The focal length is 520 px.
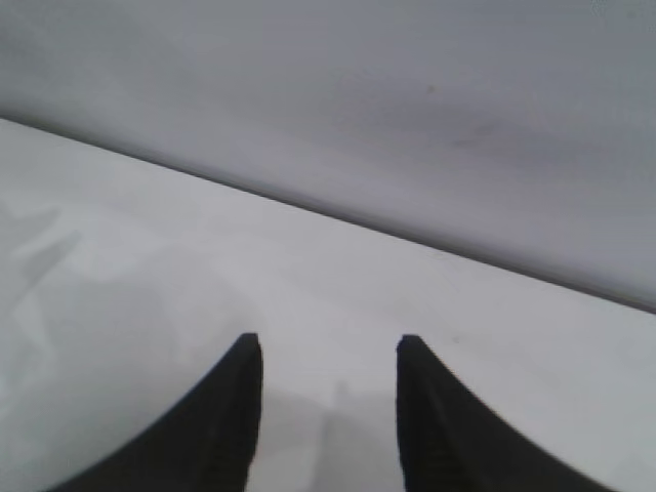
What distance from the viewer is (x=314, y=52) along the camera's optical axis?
30.2 centimetres

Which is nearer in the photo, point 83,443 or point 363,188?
point 83,443

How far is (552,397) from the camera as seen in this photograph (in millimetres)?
281

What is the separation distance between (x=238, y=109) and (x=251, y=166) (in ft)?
0.151

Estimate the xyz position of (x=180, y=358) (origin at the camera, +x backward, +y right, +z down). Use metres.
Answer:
(-0.325, -0.093, 0.076)

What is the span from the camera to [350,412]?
29.2 cm

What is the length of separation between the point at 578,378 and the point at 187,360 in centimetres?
22.5

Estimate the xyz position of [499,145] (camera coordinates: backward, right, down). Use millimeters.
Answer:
(-301, 96, -51)

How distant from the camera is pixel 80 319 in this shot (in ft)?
1.147

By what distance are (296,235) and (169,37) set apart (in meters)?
0.154

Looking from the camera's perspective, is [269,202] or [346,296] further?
[269,202]

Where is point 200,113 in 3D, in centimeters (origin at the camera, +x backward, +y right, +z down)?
(-39.4, -9.8, -9.1)

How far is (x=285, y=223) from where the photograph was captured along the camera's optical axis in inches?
14.43

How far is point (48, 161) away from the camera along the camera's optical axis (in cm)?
43.0

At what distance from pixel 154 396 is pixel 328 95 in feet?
0.689

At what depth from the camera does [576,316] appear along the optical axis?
1.001ft

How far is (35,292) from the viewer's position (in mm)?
366

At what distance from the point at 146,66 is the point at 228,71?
0.074 metres

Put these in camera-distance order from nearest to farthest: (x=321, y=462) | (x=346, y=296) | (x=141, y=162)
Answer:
(x=321, y=462) < (x=346, y=296) < (x=141, y=162)

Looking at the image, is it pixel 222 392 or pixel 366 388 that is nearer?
pixel 222 392

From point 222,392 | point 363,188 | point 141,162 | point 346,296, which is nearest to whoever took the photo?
point 222,392

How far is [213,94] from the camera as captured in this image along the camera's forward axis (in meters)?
0.374

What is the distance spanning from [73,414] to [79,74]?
0.867ft
